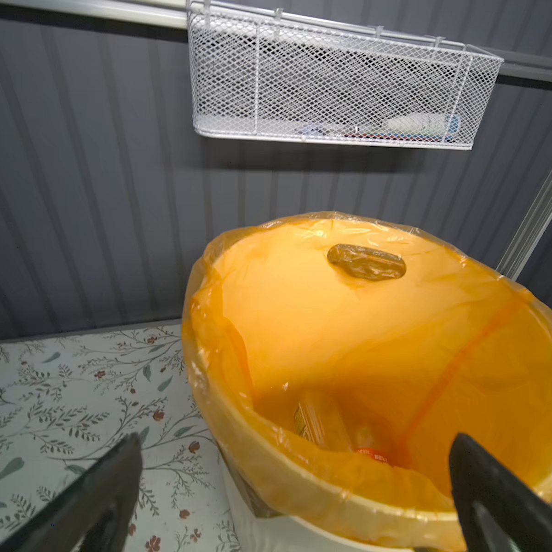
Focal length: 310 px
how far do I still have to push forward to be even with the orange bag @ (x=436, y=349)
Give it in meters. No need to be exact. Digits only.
0.20
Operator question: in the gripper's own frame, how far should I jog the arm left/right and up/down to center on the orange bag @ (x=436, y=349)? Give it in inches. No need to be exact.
right: 6 and down: 5
